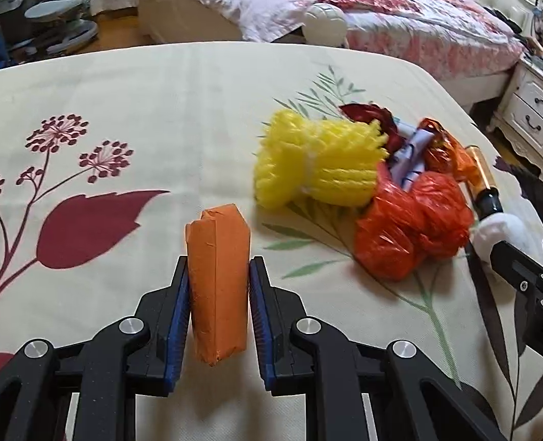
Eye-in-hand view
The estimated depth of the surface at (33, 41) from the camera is 62 inches.
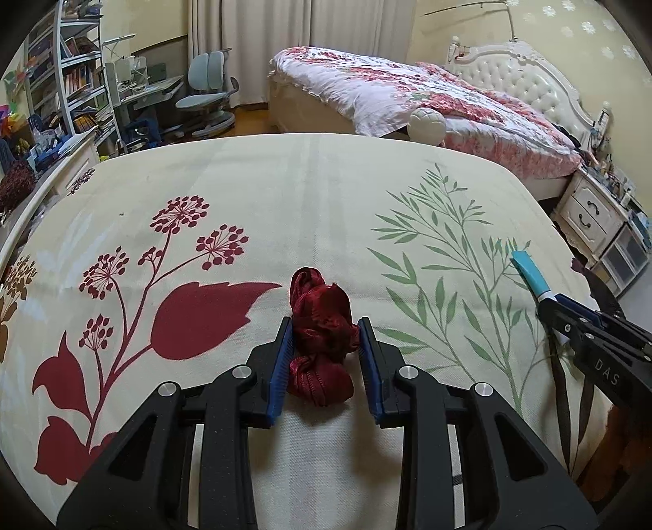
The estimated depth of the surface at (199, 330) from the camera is 5 inches.
